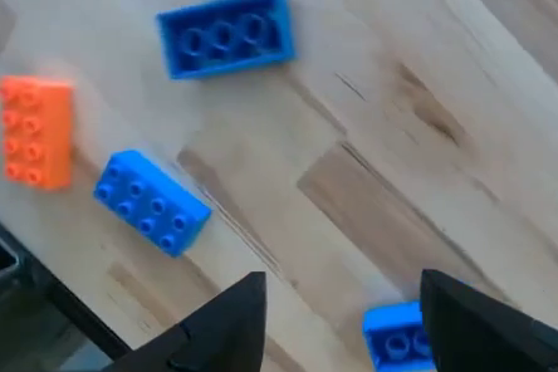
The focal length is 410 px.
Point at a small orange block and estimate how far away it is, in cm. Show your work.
Position in the image: (34, 98)
Endpoints: (35, 78), (35, 186)
Size in the image = 186 − 78 = 108 px
Real size ≈ 6.5 cm
Depth = focal length × real size / size in the image = 410 × 6.5 / 108 = 24.7 cm
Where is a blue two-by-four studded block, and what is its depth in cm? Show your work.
Position in the image: (138, 191)
Endpoints: (107, 167), (195, 236)
Size in the image = √((195 − 107)² + (236 − 167)²) = 112 px
Real size ≈ 6.5 cm
Depth = focal length × real size / size in the image = 410 × 6.5 / 112 = 23.8 cm
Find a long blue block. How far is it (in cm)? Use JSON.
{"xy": [395, 334], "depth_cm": 23.2}
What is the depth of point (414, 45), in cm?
20.5
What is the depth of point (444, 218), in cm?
22.7
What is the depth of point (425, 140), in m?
0.217
